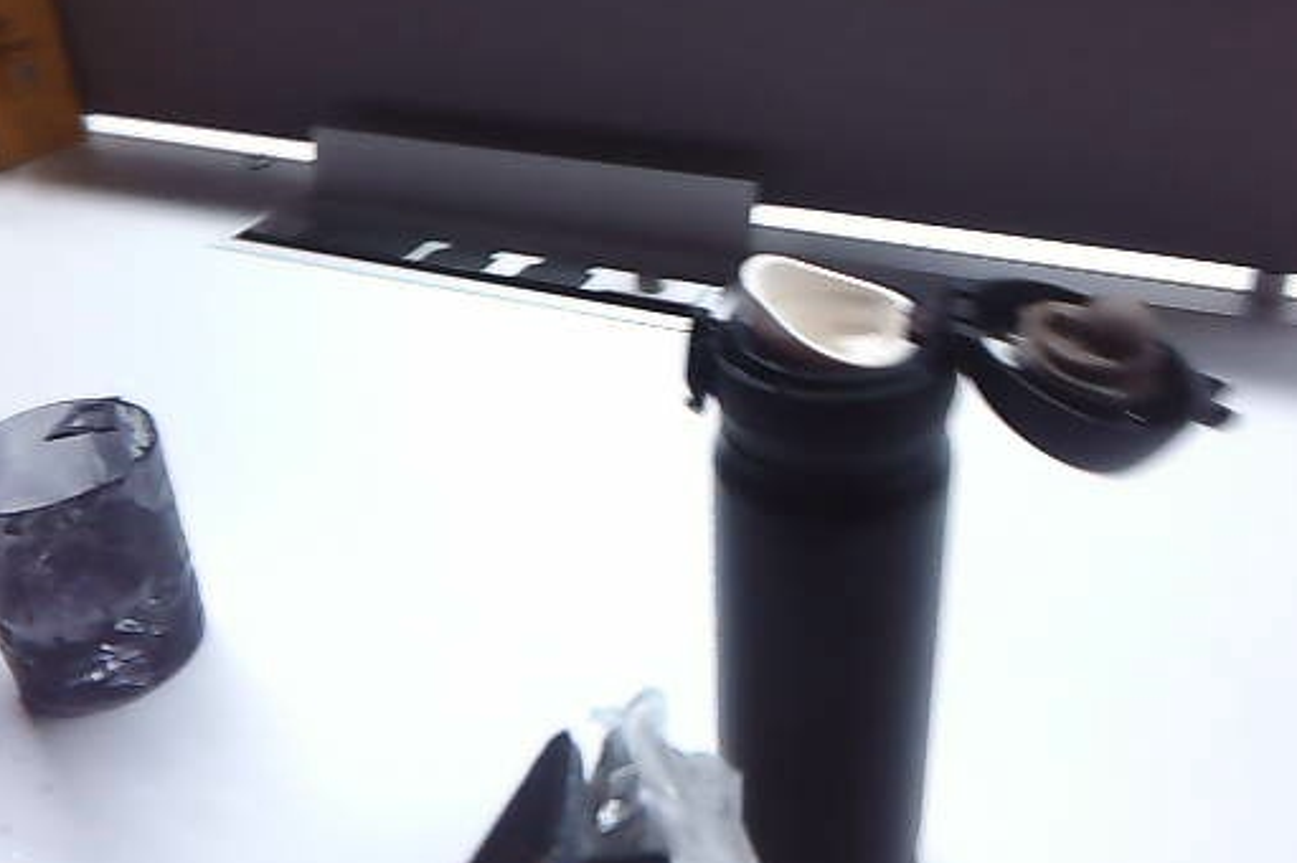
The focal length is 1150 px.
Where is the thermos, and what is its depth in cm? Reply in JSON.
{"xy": [831, 597], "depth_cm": 28.1}
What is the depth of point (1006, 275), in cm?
73.3
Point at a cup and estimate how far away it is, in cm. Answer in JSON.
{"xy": [69, 552], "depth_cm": 41.5}
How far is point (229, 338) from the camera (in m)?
0.70
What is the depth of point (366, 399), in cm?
63.6
